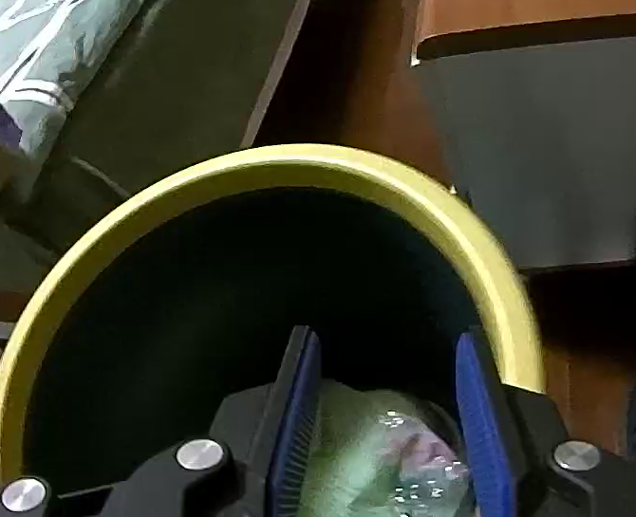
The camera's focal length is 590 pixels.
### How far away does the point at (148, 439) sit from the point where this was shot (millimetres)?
297

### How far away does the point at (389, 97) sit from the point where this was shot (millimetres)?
1399

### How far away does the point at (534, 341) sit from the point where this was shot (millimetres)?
170

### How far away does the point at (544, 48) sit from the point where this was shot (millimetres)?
456

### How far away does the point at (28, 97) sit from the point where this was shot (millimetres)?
682

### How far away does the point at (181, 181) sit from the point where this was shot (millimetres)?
273

